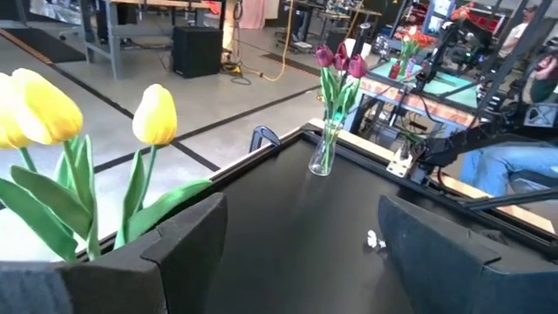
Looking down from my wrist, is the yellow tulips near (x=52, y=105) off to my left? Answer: yes
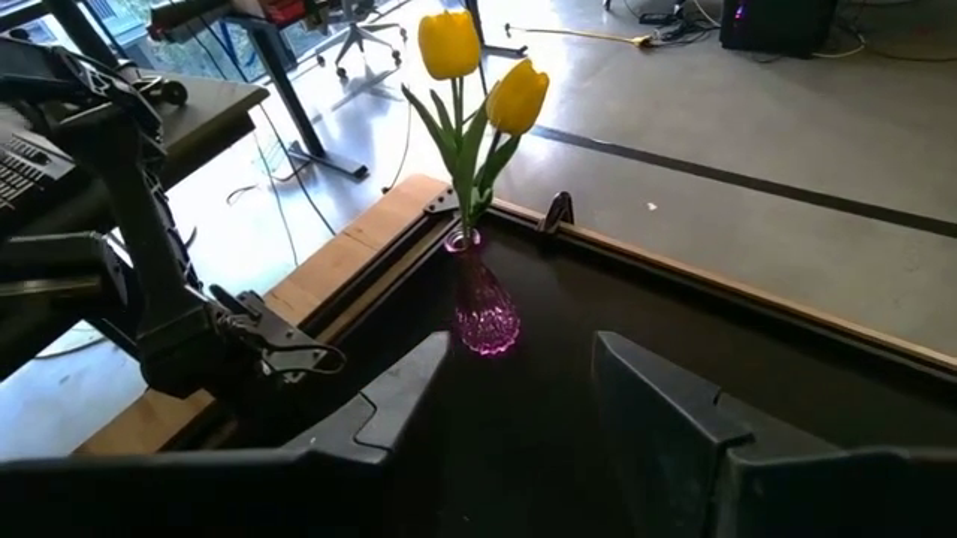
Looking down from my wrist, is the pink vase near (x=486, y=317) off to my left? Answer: yes
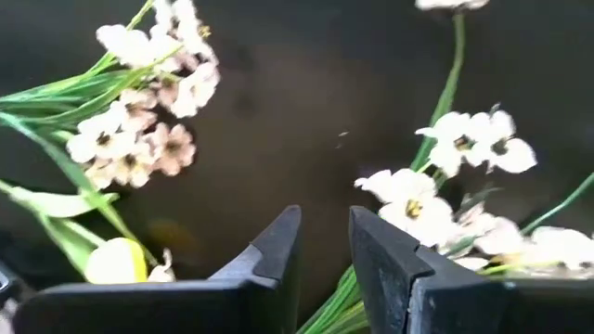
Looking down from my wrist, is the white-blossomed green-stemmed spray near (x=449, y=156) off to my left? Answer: no
